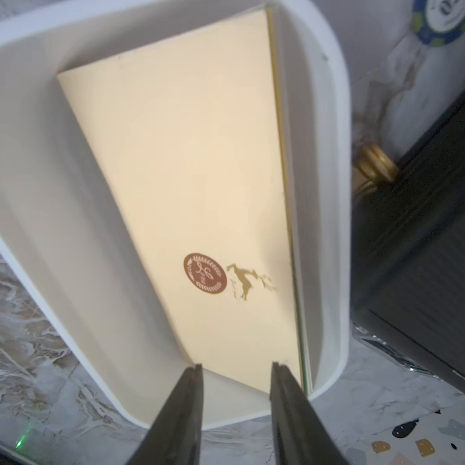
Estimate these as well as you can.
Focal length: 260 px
Which way should the gripper move sideways to line up with the single white storage box located at (3,180), left or right? -> left
Say right or left: where is the brown seal relative to the gripper jaws in the photo? -> left
Which vertical direction in the image is the single white storage box located at (3,180) from the brown seal? Answer up or down. -> up
